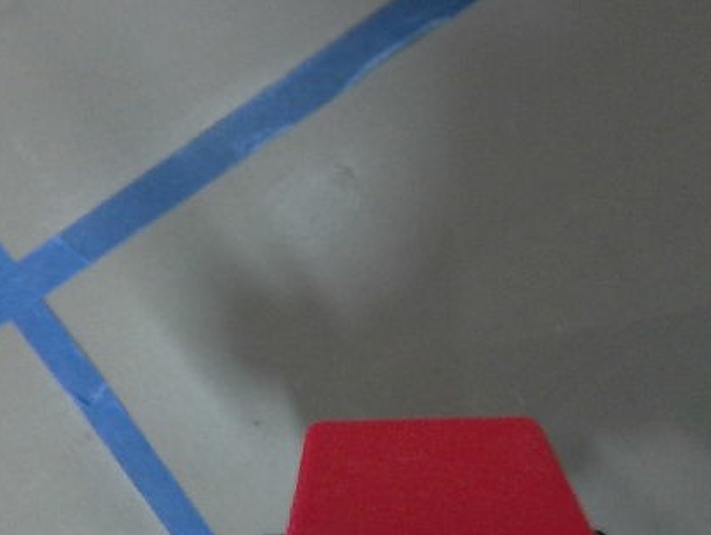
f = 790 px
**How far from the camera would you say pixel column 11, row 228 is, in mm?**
184 millimeters

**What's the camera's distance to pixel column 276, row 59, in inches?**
6.8 inches

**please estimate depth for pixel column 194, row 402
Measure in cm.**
18.9 centimeters

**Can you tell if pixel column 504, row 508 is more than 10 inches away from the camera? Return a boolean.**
false

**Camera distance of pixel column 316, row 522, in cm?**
13.8 centimeters

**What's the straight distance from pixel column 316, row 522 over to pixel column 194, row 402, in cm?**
6.1 centimeters

